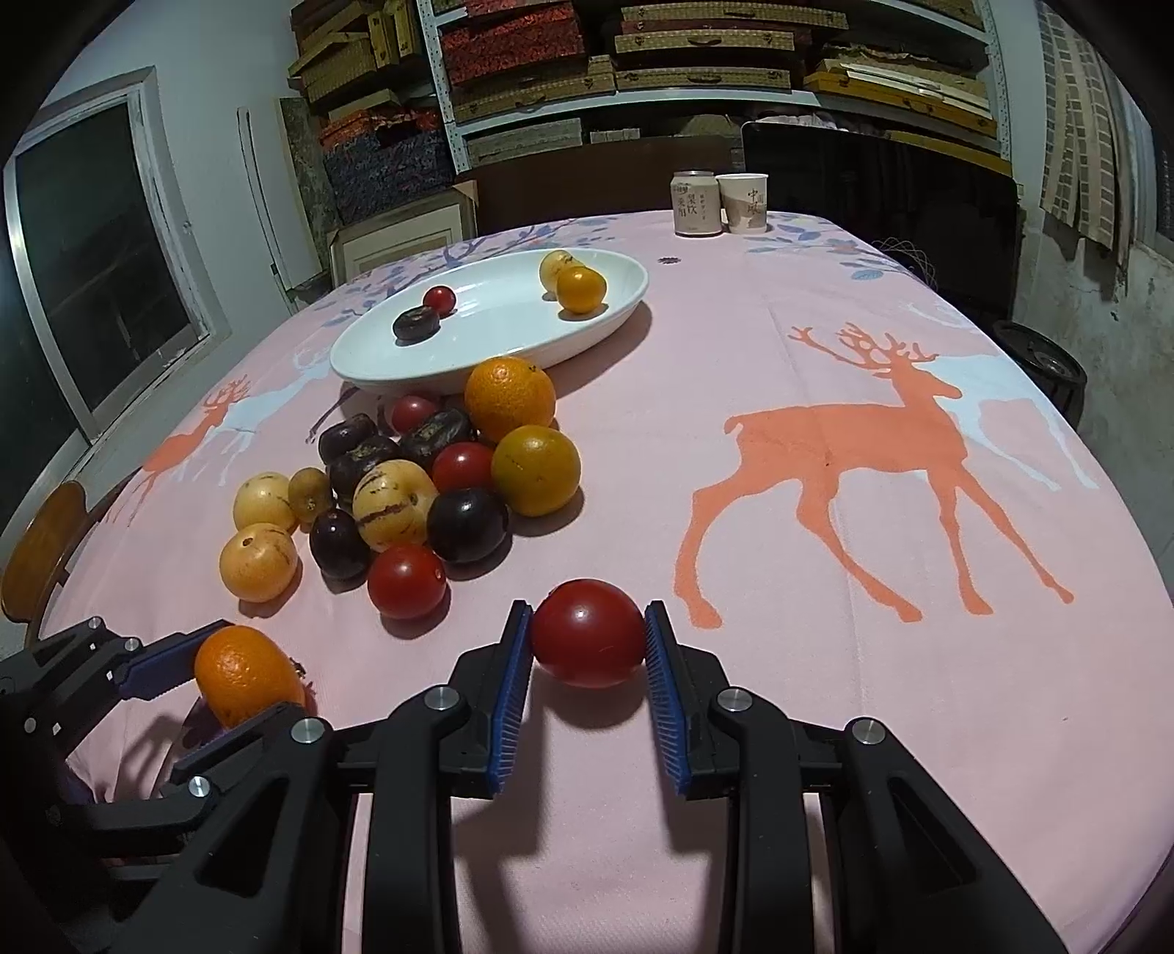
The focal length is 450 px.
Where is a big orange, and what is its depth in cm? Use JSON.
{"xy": [507, 392], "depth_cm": 20.8}
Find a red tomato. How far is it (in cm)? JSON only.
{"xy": [588, 627], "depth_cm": 11.1}
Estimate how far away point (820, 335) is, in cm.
27.2
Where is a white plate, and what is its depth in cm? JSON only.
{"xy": [503, 312], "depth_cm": 36.5}
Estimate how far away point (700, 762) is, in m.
0.07
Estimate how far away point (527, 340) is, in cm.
31.2
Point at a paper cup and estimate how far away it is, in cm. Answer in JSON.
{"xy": [743, 190], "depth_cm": 46.0}
